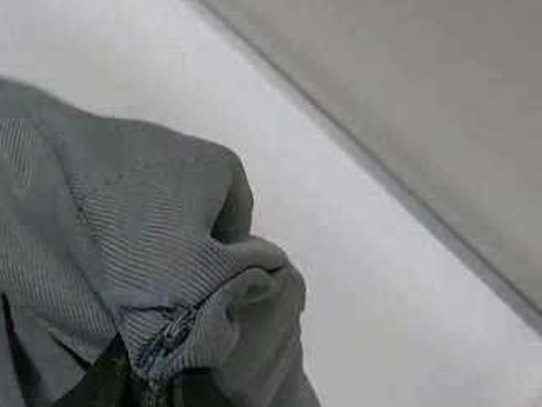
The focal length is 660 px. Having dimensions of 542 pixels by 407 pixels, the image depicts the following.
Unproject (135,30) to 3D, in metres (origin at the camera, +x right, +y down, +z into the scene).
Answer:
(-0.153, -0.194, 0.741)

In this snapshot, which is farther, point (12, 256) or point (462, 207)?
point (462, 207)

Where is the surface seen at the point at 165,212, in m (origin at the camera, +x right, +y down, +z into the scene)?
(-0.022, 0.002, 0.135)

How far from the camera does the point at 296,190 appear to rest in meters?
0.706

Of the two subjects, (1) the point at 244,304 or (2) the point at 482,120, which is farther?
(2) the point at 482,120

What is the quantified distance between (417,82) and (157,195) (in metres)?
0.554

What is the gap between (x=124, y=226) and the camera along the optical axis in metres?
0.133

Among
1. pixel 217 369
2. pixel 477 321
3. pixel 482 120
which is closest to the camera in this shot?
pixel 217 369

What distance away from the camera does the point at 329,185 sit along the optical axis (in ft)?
2.361

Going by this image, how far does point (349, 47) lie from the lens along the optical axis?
688 millimetres

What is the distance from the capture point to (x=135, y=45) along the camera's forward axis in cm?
73.2

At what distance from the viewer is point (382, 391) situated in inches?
24.94

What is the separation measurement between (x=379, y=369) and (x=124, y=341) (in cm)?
55.0

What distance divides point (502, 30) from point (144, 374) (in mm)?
517

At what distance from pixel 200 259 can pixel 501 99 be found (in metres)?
0.527

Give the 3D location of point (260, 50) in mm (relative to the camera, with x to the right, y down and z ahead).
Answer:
(-14, -174, 775)

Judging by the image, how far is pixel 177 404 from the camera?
9.8 centimetres

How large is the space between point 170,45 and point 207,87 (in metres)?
0.066

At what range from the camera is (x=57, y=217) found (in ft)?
0.462

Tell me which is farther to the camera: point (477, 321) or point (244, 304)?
point (477, 321)

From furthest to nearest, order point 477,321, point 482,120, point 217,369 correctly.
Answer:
point 477,321 → point 482,120 → point 217,369

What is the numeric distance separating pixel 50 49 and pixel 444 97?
0.407 metres

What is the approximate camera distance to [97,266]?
0.434 ft
